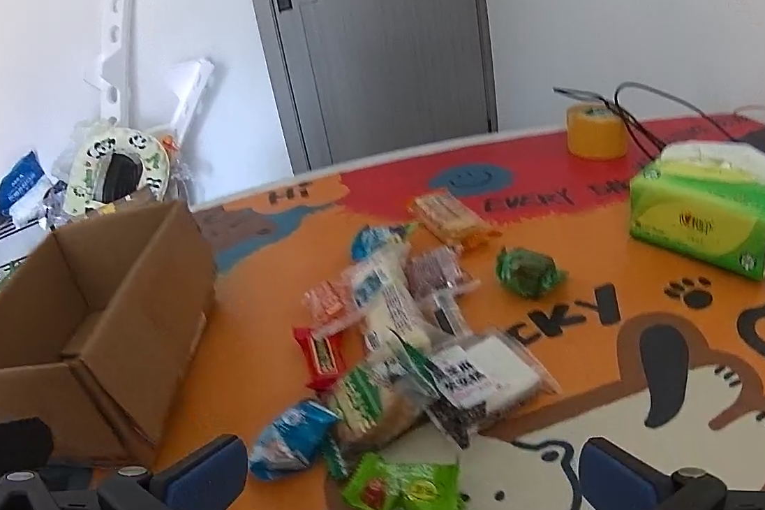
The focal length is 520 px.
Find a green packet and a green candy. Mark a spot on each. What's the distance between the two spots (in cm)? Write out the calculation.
Green packet: pixel (403, 487), depth ≈ 24.7 cm
Green candy: pixel (525, 272), depth ≈ 37.6 cm
Offset across the image ≈ 14.5 cm
Depth offset = 37.6 - 24.7 = 12.9 cm
Straight-line distance = sqrt(offset across the image^2 + depth offset^2) = sqrt(14.5^2 + 12.9^2) = 19.4 cm
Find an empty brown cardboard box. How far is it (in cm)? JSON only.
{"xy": [95, 337], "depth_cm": 26.0}
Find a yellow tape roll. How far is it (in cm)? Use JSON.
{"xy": [596, 132], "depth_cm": 57.2}
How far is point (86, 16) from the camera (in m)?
1.464
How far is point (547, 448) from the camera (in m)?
0.286
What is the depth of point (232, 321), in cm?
43.1
